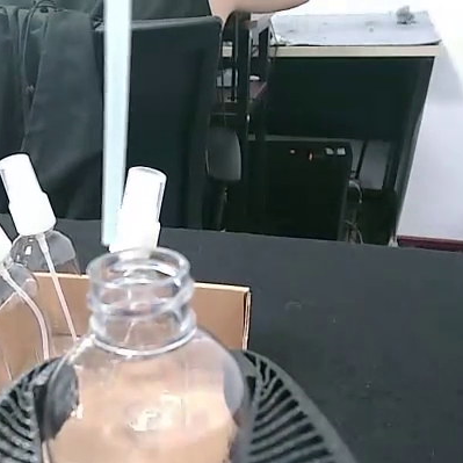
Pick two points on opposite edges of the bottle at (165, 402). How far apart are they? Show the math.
Physical size ~ 4.1 cm
Edges: (46, 402), (247, 402)
Apparent size = 247 - 46 = 201 px
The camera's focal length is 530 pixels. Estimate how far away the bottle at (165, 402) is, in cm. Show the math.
Distance = focal length * physical size / apparent size = 530 * 4.1 / 201 = 10.8 cm
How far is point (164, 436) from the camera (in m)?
0.102
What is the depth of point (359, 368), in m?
0.321
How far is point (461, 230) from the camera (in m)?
1.583
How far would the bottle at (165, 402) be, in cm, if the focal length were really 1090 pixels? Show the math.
Distance = focal length * physical size / apparent size = 1090 * 4.1 / 201 = 22.2 cm
